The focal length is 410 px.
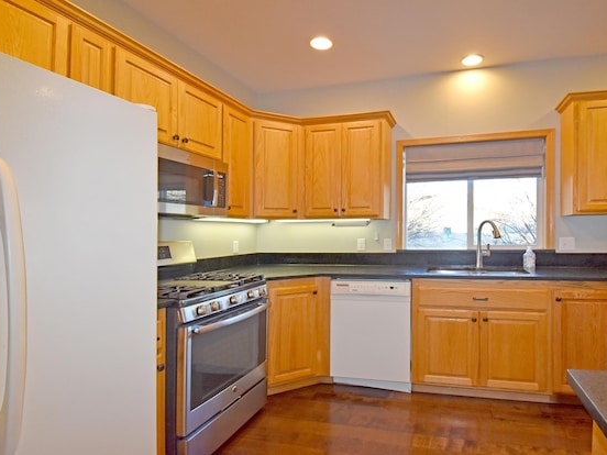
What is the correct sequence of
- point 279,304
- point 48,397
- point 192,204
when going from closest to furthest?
point 48,397 < point 192,204 < point 279,304

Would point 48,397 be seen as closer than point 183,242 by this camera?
Yes

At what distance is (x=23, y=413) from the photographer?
3.43 ft

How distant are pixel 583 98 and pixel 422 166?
1245mm

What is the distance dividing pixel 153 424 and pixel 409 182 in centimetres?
284

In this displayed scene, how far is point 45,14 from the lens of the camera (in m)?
1.72

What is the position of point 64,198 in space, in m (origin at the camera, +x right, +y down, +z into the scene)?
(-0.65, -0.08, 1.14)

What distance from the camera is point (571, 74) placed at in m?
3.16

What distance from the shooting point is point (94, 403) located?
1224 millimetres

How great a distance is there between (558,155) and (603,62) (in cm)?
78

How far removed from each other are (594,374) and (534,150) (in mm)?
2858

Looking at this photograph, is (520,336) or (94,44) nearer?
(94,44)

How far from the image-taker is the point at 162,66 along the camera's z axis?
2.38 metres

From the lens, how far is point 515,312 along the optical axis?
9.09ft

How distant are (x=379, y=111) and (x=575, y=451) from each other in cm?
259

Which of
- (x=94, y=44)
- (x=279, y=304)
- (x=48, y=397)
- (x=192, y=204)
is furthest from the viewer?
(x=279, y=304)

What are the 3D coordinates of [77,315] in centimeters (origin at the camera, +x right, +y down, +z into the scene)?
(-64, 25, 117)

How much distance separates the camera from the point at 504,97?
3.31m

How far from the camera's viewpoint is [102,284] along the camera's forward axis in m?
1.25

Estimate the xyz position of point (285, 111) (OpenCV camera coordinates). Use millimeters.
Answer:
(-171, -1113, 3911)

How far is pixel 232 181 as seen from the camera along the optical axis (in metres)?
3.06

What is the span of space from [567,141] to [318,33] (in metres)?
2.02

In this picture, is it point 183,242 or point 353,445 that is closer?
point 353,445
